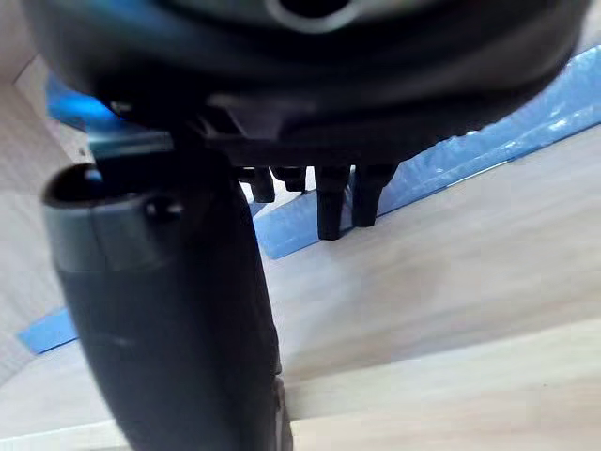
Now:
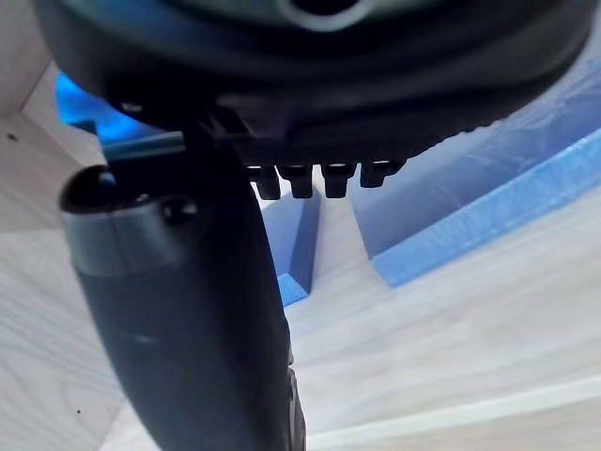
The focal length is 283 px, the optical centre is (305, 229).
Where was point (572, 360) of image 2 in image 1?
[397, 387]
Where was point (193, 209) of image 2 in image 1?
on the gripper
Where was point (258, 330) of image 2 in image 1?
on the gripper
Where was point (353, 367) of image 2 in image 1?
hidden
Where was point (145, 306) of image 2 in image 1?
on the gripper
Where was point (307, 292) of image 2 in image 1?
hidden
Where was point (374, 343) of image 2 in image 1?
hidden
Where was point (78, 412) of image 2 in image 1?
out of view
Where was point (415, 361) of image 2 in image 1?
hidden
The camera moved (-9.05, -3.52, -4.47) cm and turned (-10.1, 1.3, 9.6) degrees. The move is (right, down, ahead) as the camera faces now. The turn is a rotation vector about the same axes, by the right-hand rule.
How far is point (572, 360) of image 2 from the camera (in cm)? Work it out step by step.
In image 1: (397, 387)
Lens distortion: small
Without the rotation = (397, 387) rotated by (10.1, -1.3, -9.6) degrees = (403, 311)
Shift in x = 403 - 572 = -169 px
Pixels from centre = 403 - 305 = 98 px
Depth = (focal length * move right - pixels from centre * move ahead) / shift = (283 * (-9.05) - 98 * (-4.47)) / (-169) = (-2561.15 - (-438.06)) / (-169) = -2123.09 / (-169) = 12.6 cm
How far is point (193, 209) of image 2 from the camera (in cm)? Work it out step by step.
In image 1: it moves with the camera, so can't triangulate
Depth: about 5.2 cm
